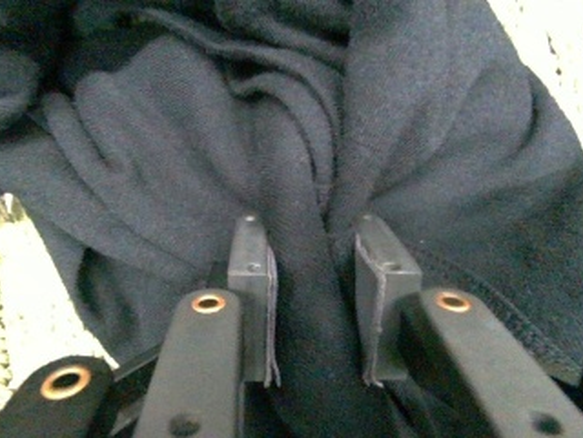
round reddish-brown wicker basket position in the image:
Round reddish-brown wicker basket not visible.
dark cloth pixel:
(179, 165)
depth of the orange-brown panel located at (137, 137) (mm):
No orange-brown panel visible.
